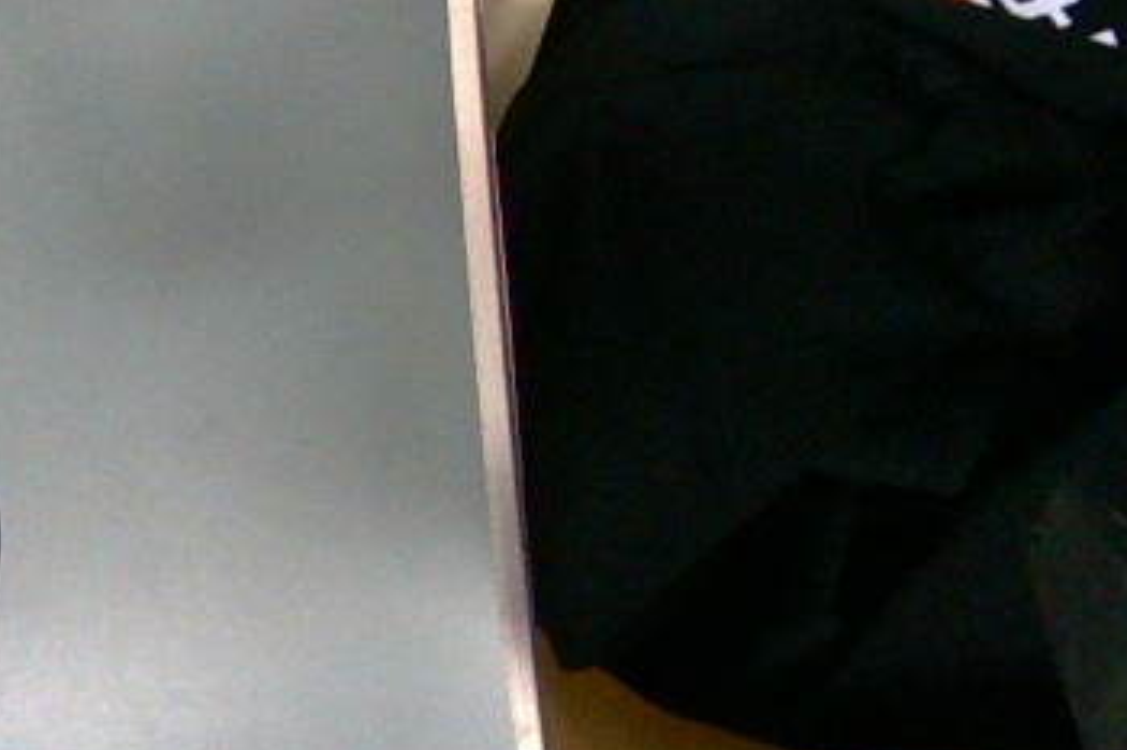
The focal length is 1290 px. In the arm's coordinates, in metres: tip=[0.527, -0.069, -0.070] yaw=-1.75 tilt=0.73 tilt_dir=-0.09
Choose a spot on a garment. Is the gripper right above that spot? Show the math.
Garment: pixel (896, 149)
Spot straight below the gripper: (504, 514)
Gap right in the image ≈ 0.105 m
Gap up in the image ≈ 0.096 m
Image right, in the arm's axes = (cos(yaw), sin(yaw)) = (cos(-1.75), sin(-1.75)) = (-0.178, -0.984)
Image up, in the arm's axes = (-sin(yaw), cos(yaw)) = (0.984, -0.178)
Move = gap right * image right + gap up * image up = 0.105 * (-0.178, -0.984) + 0.096 * (0.984, -0.178) = (0.076, -0.120) m
Target = tip + move = (0.527, -0.069) + (0.076, -0.120) = (0.603, -0.189) m
Length of the move = sqrt(0.076^2 + (-0.120)^2) = 0.142 m
Lined up (within 0.02 m)? 0.142 >= 0.02, so no
